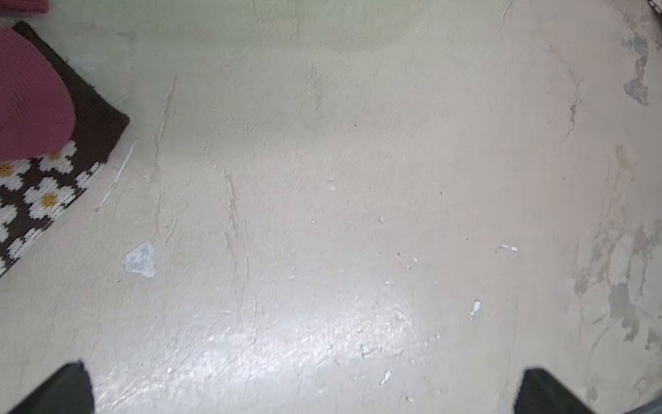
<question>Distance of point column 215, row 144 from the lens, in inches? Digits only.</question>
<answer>9.2</answer>
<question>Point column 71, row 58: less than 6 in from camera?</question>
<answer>no</answer>
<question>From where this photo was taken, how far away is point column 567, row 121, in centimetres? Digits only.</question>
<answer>33.6</answer>
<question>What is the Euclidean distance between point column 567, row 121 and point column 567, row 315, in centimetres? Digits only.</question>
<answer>14.0</answer>
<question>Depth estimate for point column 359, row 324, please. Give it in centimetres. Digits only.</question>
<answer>27.6</answer>
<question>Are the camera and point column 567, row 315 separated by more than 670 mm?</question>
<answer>no</answer>
